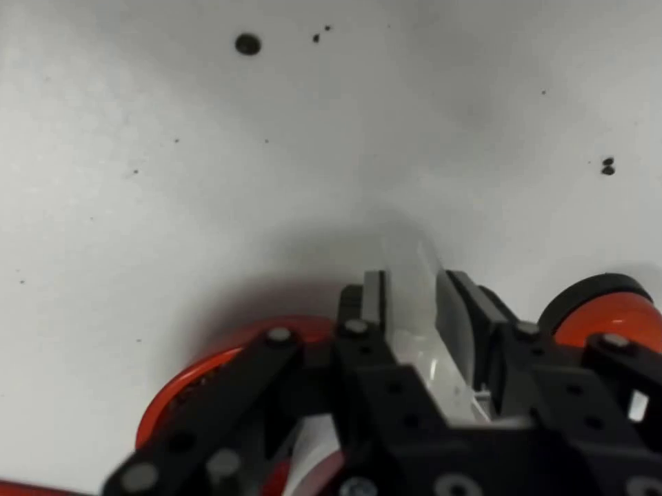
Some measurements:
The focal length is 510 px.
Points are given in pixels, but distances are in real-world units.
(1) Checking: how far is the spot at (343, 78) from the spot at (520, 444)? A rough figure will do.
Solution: Roughly 18 centimeters
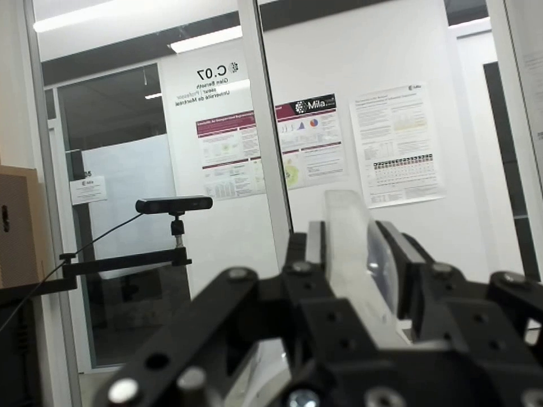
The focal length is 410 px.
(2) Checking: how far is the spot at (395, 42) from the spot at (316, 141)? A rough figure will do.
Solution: Roughly 84 centimeters
